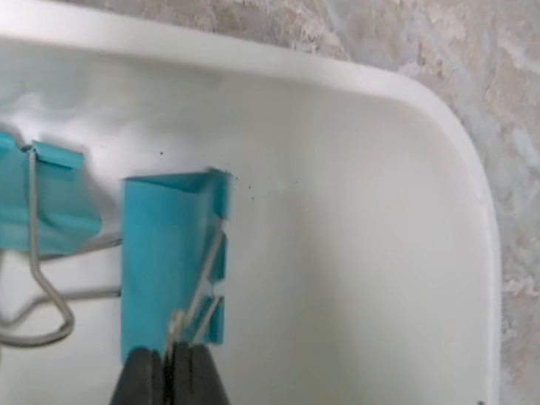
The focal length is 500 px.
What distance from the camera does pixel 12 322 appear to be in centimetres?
12.0

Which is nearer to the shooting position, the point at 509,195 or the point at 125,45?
the point at 125,45

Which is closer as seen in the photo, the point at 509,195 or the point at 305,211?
the point at 305,211

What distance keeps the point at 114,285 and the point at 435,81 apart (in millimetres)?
174

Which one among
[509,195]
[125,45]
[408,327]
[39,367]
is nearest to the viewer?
[125,45]

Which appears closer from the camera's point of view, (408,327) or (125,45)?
(125,45)

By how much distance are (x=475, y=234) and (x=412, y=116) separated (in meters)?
0.037

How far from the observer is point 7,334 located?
0.119 meters

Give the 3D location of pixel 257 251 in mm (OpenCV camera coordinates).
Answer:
(-5, 15, 175)

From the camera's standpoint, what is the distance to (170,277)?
0.434ft

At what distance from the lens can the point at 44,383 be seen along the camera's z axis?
0.414 feet

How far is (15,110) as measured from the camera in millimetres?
108

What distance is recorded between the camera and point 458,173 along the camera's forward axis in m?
0.154

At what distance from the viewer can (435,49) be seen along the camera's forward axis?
245 millimetres

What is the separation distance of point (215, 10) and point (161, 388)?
120mm

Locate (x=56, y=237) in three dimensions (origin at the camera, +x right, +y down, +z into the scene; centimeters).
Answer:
(-5.1, 0.8, 11.3)

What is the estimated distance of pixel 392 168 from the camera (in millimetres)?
164

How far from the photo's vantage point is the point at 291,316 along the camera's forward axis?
0.603 feet

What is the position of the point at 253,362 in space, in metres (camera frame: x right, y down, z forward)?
(-0.007, 0.050, 0.174)

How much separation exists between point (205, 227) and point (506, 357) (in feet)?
0.688

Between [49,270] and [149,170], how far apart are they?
0.131ft

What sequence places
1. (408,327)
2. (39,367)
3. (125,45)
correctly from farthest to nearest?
(408,327)
(39,367)
(125,45)

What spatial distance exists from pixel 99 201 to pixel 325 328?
0.090 metres
